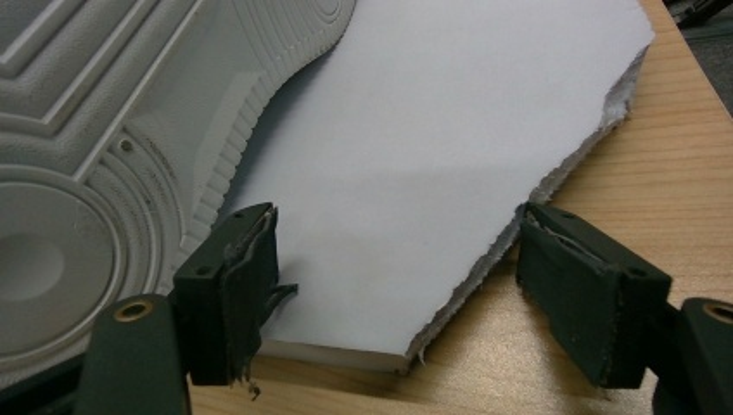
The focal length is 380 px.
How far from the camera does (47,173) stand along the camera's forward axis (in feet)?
0.251

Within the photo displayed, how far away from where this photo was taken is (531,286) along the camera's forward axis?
84mm

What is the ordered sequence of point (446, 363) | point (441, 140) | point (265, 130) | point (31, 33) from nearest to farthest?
point (31, 33)
point (446, 363)
point (441, 140)
point (265, 130)

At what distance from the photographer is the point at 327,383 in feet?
0.348

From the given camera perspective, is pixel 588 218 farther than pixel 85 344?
Yes

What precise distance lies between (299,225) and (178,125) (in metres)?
0.045

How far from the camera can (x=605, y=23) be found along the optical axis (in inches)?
5.18

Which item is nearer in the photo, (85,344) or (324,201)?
(85,344)

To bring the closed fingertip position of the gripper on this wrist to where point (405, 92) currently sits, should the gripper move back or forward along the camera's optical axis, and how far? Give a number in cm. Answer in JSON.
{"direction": "forward", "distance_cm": 3.1}

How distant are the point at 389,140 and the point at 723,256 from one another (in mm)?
96

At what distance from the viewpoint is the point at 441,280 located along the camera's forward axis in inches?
3.68

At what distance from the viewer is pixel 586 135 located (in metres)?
0.105

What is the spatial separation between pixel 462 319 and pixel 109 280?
91mm

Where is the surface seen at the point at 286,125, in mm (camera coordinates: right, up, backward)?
(-33, 34, -155)

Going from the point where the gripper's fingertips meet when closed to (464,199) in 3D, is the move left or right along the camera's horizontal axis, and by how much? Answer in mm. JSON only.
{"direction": "right", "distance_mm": 19}

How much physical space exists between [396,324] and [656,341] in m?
0.050

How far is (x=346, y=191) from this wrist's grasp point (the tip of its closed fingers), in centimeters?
2.1

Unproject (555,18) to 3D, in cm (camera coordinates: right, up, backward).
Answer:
(7.3, 7.2, -14.3)

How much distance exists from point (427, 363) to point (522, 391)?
2.4 centimetres

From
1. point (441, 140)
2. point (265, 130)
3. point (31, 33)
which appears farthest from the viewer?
point (265, 130)

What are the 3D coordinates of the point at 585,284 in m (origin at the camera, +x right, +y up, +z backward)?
(0.039, -0.014, -0.066)

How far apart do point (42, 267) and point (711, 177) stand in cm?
17.0

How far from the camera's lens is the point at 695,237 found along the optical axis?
3.89 inches

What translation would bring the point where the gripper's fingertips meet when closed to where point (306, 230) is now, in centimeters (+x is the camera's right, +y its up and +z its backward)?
(-2.7, -0.1, -0.4)

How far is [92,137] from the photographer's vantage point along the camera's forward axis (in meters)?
0.084

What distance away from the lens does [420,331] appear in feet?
0.289
